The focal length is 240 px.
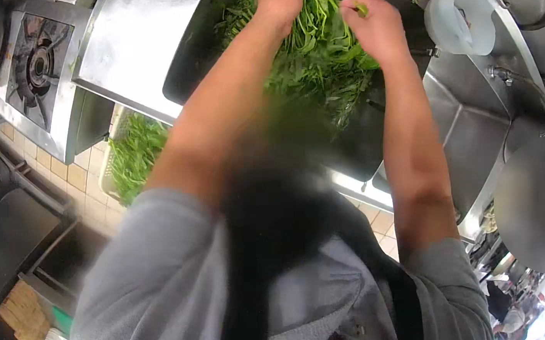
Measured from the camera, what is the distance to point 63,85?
0.37 m

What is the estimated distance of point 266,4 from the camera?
271 mm

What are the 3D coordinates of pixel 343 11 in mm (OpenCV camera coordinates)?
(114, -245, 298)

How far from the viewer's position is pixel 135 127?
59.7 cm

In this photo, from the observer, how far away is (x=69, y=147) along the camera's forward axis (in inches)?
18.43

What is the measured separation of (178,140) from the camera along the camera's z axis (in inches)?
10.48

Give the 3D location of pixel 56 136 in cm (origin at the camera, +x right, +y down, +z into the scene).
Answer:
(-55.9, -7.4, 41.8)

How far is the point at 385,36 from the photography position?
267mm

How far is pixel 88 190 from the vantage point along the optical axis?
1.32m

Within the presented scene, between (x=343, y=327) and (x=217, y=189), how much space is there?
194 mm

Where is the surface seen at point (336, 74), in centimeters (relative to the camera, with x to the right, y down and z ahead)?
(20.0, -29.4, 67.7)

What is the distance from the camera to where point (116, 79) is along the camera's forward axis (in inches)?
15.23

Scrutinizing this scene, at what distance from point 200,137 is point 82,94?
17.87 inches

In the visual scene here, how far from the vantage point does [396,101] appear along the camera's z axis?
0.942 feet
